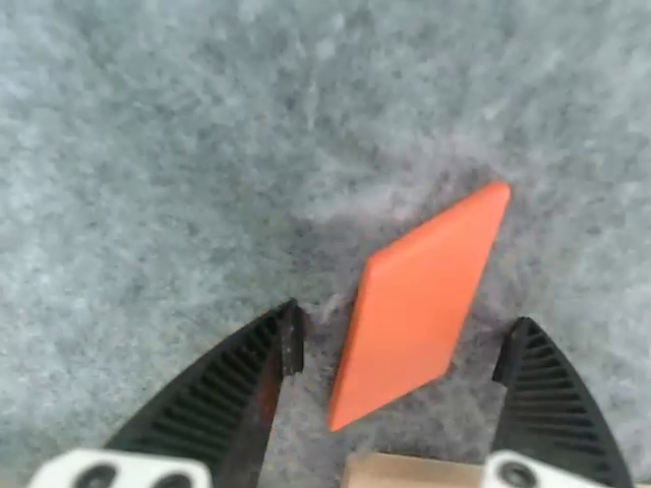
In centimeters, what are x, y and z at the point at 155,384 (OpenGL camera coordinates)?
(-4.7, -3.7, -12.0)

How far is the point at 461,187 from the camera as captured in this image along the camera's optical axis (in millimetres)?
103

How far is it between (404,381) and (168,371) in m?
0.060

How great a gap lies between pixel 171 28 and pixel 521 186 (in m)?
0.081

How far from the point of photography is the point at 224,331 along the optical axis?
0.114 m

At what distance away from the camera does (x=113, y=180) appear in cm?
10.1

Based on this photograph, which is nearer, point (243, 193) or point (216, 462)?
point (216, 462)

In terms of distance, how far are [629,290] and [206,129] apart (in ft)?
0.349

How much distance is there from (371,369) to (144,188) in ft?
0.223

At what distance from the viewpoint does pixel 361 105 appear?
0.316 feet

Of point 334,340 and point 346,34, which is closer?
point 346,34

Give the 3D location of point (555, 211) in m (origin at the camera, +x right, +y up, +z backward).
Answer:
(0.050, 0.007, -0.105)

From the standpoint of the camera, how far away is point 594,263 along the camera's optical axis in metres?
0.110

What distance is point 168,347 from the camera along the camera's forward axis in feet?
0.378

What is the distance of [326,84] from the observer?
0.312 ft

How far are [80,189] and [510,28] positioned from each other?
97 mm

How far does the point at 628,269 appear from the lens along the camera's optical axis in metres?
0.111

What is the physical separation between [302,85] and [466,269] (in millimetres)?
55

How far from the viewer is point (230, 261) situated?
0.108m

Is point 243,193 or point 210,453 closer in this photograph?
point 210,453

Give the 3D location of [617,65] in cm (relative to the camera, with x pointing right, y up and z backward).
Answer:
(5.8, 3.7, -9.5)
